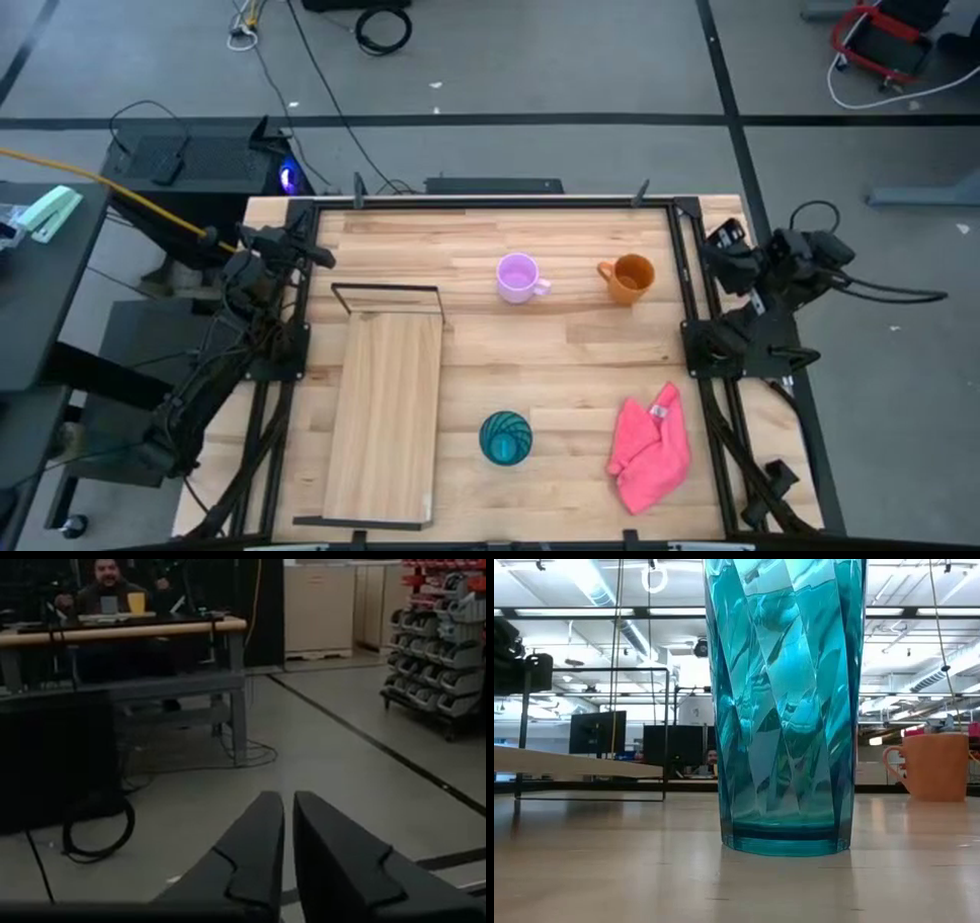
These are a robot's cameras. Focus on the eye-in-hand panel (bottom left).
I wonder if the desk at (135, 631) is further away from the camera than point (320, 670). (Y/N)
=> N
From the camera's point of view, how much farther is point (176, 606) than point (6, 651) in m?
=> Roughly 0.71 m
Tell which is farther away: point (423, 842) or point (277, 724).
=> Point (277, 724)
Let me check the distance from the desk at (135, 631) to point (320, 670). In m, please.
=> Roughly 3.41 m
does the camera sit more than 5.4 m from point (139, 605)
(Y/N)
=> N
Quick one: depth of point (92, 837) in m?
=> Roughly 2.25 m
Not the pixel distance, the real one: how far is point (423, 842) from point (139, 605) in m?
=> Roughly 2.08 m
